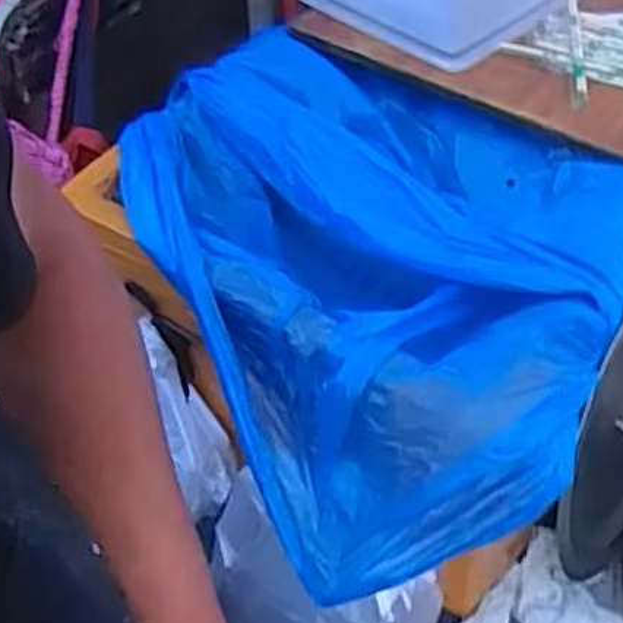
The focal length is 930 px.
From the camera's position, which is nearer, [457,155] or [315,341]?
[315,341]

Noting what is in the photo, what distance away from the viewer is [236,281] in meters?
0.82

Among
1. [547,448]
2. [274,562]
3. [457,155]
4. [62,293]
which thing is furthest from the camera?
[457,155]

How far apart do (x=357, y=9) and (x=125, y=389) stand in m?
0.73

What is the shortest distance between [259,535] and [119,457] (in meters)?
0.40

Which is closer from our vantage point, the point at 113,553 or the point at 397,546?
the point at 113,553

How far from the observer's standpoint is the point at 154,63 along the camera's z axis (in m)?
1.15

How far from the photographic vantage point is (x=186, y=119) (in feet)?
3.27

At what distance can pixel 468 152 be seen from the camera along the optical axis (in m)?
0.99

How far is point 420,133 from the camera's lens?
3.354 ft

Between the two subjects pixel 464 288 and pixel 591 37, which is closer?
pixel 464 288

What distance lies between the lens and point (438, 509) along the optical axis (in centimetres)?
72.1

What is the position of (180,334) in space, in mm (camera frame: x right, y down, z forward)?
(-128, 22, 906)

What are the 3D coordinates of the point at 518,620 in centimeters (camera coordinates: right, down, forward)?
(20.1, 30.0, 91.0)

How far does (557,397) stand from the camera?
706 millimetres

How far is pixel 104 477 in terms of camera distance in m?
0.54

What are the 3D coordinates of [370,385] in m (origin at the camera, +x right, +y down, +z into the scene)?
(0.047, 0.058, 0.737)

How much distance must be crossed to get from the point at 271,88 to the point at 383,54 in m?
0.14

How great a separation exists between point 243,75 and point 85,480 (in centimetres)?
62.8

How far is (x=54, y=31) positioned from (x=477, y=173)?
0.51 meters

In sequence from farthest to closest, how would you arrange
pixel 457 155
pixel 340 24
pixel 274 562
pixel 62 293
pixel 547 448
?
pixel 340 24
pixel 457 155
pixel 274 562
pixel 547 448
pixel 62 293

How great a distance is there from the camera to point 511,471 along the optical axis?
27.48 inches

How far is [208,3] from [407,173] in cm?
40.3
